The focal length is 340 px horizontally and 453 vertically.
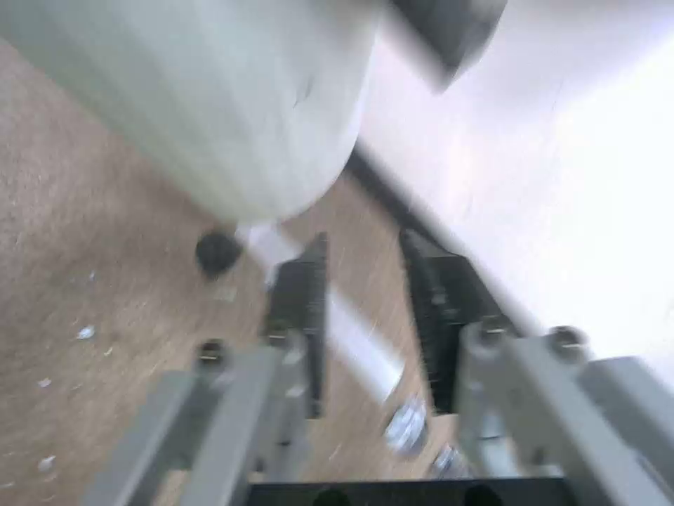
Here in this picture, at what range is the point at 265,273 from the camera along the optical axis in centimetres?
49.1

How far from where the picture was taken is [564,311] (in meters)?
0.508

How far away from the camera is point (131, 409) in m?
0.346

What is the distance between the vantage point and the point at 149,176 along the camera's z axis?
47.9 centimetres

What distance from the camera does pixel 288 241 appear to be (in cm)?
52.9

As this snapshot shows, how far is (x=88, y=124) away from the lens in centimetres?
47.1

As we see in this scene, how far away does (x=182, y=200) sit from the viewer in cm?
48.6

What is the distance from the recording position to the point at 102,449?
1.061 ft

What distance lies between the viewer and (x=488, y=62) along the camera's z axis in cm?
42.4
